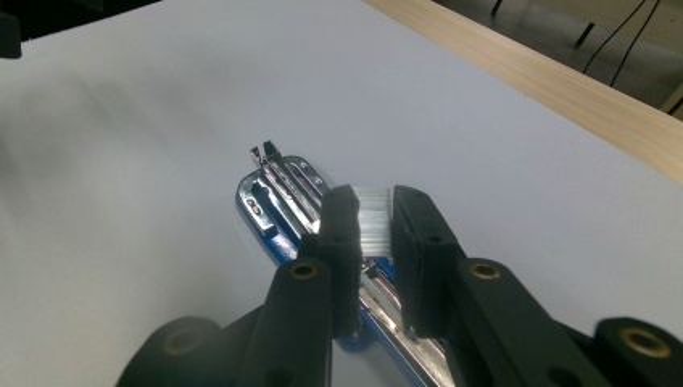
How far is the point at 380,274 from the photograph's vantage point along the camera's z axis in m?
0.177

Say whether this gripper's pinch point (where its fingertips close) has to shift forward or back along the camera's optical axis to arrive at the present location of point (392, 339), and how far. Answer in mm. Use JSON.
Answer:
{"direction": "forward", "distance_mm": 46}

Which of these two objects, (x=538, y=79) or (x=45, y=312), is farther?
(x=538, y=79)

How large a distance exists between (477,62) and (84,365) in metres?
0.407

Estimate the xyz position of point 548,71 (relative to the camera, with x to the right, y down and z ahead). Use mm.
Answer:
(212, -124, 355)

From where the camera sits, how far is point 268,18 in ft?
1.301

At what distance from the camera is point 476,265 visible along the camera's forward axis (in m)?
0.071

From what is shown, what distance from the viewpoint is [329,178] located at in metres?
0.256

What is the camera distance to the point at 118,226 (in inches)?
9.28

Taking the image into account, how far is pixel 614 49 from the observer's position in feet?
4.891

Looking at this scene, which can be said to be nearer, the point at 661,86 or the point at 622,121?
the point at 622,121

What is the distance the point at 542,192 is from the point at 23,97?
45.1 cm

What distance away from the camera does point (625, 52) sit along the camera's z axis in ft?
4.619

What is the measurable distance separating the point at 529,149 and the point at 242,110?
235mm

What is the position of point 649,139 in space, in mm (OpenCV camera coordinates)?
(262, -45, 295)

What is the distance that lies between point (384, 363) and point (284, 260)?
0.078 m

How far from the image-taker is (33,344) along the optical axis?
7.53 inches

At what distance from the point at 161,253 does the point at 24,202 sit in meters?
0.121

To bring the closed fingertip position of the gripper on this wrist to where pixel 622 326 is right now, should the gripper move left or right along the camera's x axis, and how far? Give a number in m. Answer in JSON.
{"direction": "right", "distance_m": 0.037}

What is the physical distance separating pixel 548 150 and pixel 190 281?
26.8cm

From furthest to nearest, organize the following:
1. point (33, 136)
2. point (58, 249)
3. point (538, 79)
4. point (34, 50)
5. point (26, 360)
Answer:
1. point (34, 50)
2. point (538, 79)
3. point (33, 136)
4. point (58, 249)
5. point (26, 360)

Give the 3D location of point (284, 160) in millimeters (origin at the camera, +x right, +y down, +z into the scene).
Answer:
(-36, -21, 223)

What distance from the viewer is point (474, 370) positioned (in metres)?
0.060

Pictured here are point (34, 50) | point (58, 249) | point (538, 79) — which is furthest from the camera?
point (34, 50)

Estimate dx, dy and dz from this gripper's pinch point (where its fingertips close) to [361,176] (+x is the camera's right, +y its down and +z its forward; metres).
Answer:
(0.006, -0.018, 0.143)

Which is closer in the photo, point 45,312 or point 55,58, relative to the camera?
point 45,312

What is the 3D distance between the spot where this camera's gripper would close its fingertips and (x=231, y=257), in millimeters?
137
